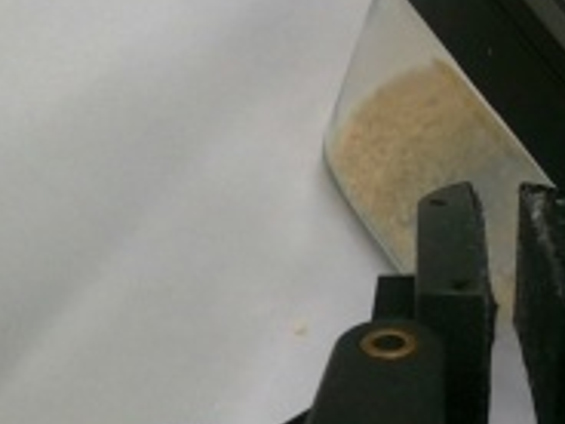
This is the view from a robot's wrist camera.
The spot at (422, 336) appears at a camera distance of 2.8 inches.
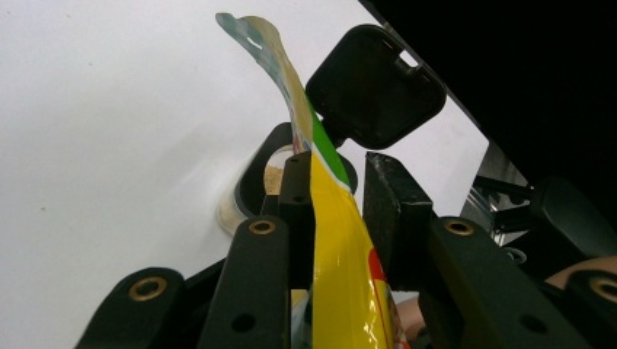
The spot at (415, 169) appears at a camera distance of 15.0 inches.
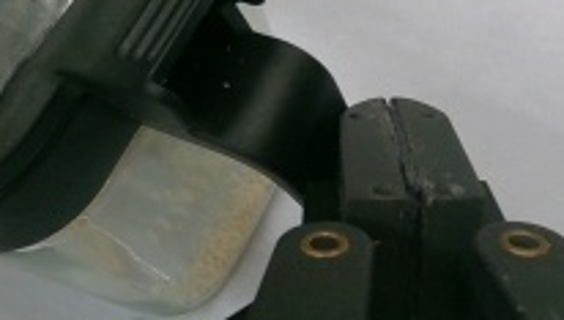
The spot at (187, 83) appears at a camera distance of 3.5 inches.
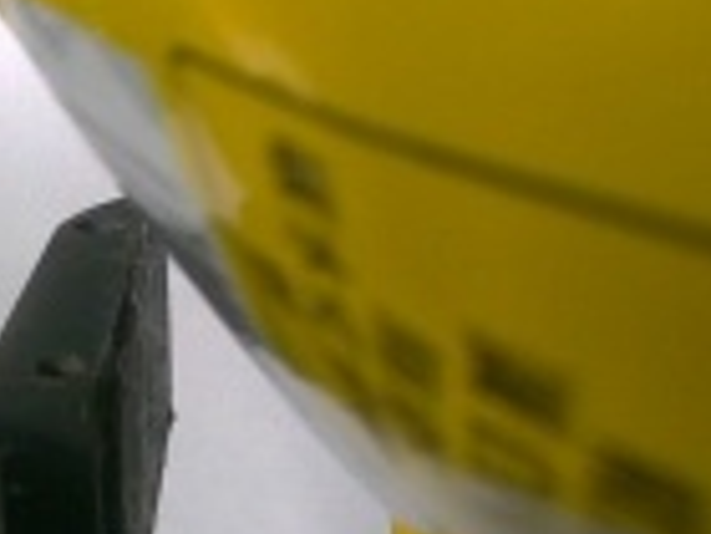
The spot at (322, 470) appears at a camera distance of 6.4 inches.
